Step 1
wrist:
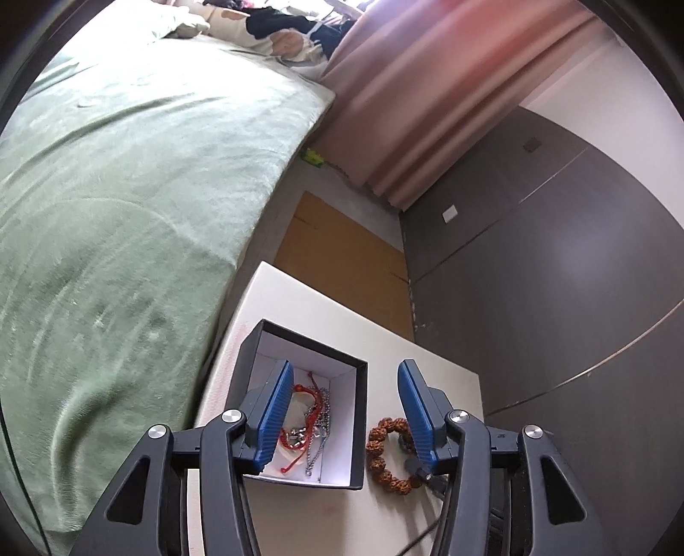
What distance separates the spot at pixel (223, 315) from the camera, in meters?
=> Approx. 0.251 m.
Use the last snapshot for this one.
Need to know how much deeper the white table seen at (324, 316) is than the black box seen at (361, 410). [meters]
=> Approx. 0.101 m.
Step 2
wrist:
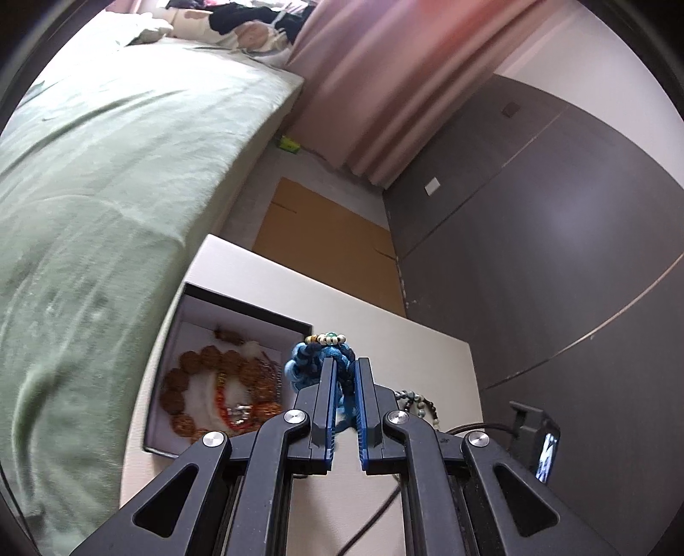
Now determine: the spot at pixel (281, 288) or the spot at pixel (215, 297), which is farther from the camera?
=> The spot at pixel (281, 288).
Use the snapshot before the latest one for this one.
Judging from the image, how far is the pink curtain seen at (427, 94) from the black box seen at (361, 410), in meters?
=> Approx. 1.434 m.
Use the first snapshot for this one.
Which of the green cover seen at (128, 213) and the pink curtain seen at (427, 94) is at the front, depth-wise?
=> The green cover.
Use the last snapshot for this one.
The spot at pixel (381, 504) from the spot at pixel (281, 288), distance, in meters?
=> Approx. 0.243 m.
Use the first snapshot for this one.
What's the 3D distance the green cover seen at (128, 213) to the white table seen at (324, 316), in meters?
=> Approx. 0.255 m.
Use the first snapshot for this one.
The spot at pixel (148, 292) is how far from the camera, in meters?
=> Approx. 0.185 m.
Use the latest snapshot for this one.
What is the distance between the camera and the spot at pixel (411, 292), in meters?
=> Approx. 1.098 m.
